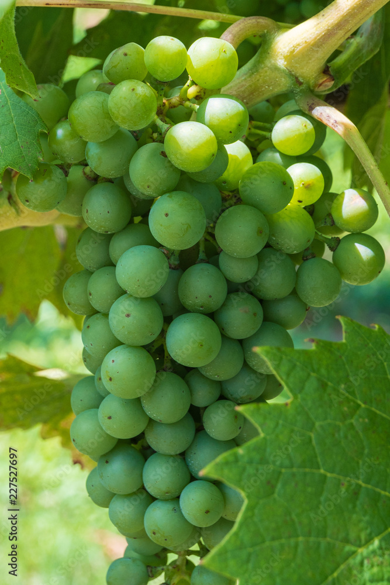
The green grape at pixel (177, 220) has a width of 1.4 cm.
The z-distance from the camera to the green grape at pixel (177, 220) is 19.9 cm.
